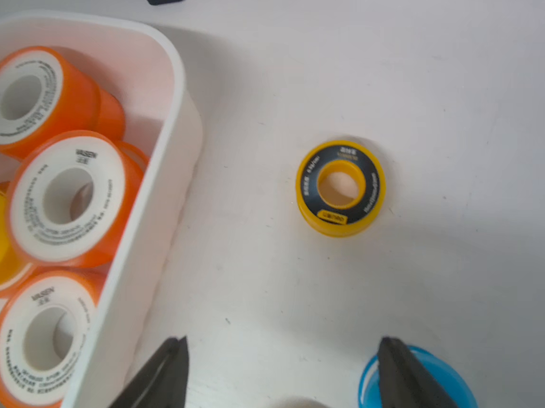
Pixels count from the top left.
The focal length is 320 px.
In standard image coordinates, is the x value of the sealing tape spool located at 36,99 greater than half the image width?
No.

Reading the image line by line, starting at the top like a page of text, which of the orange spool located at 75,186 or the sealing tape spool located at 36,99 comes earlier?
The sealing tape spool.

